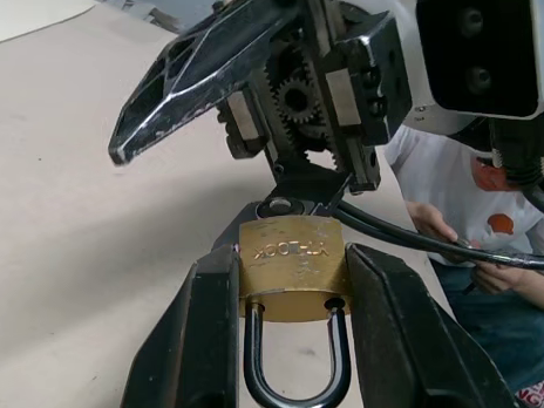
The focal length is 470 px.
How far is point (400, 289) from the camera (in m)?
0.076
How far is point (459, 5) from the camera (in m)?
0.120
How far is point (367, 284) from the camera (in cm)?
8.5
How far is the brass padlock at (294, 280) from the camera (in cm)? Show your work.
Physical size ≈ 2.3 cm
Edges: (293, 216), (296, 321)
Size in pixels = √((296 - 293)² + (321 - 216)²) = 105 px
Depth = focal length × physical size / size in pixels = 470 × 2.3 / 105 = 10.3 cm
